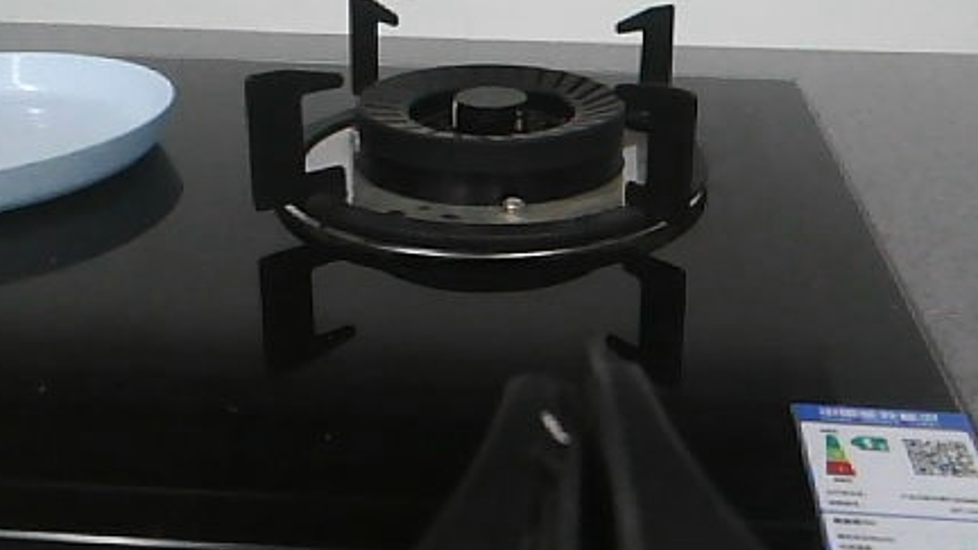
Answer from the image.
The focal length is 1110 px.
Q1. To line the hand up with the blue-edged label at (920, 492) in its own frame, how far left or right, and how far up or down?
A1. Right by 82mm, down by 97mm

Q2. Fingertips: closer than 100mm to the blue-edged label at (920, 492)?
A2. No

